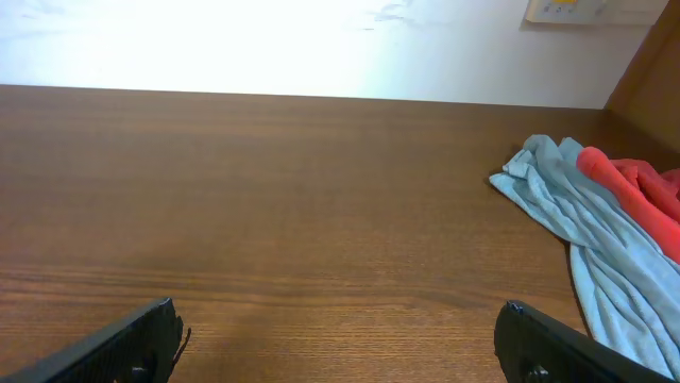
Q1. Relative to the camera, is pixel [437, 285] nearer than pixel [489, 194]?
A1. yes

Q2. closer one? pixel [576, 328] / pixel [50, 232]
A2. pixel [576, 328]

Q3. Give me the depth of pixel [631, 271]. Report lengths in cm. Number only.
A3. 28

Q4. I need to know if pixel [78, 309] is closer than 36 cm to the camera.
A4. yes

